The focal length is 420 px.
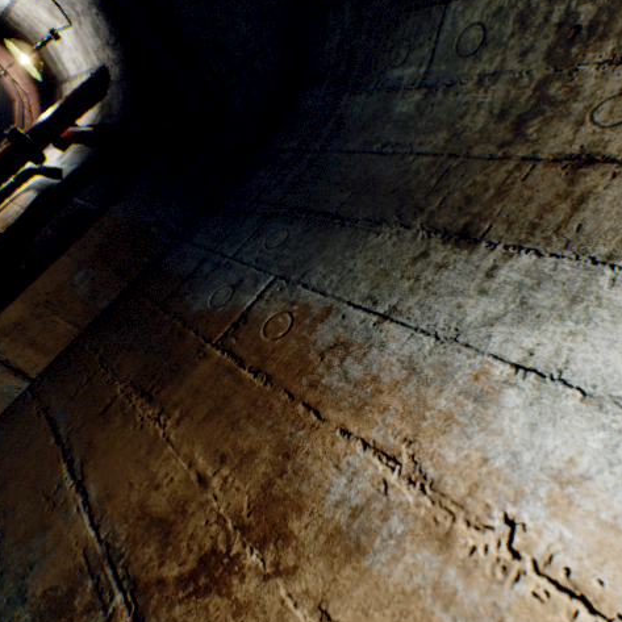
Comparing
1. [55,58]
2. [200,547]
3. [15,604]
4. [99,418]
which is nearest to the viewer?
[200,547]

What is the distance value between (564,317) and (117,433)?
1.38m

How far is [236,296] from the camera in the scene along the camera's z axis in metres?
1.61

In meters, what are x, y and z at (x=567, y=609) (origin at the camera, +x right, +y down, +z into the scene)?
(0.40, 0.47, 0.63)

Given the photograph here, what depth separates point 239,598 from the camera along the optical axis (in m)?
0.87

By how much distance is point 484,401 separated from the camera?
0.91 meters

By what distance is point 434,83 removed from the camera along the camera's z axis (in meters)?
1.72

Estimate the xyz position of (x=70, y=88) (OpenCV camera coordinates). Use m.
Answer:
(-3.20, -2.92, 5.82)

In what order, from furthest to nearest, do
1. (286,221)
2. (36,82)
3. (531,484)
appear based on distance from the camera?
(36,82) > (286,221) > (531,484)

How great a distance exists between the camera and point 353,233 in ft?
4.98

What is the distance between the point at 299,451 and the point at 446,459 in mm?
362

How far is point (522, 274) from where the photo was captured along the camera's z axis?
1.08 metres

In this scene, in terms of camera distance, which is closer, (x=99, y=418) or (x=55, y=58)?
(x=99, y=418)

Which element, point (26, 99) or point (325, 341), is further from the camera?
point (26, 99)

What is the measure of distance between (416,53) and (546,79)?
0.62 m

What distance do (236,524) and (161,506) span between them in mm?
272

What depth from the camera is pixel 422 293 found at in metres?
1.19

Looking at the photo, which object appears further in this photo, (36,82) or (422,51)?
(36,82)

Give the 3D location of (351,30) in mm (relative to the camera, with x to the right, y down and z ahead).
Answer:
(192, -1318, 2107)

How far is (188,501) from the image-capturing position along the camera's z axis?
109 centimetres

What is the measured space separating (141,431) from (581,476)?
1.22 m

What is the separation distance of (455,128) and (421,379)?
40.0 inches

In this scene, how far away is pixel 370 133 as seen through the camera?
6.07 ft
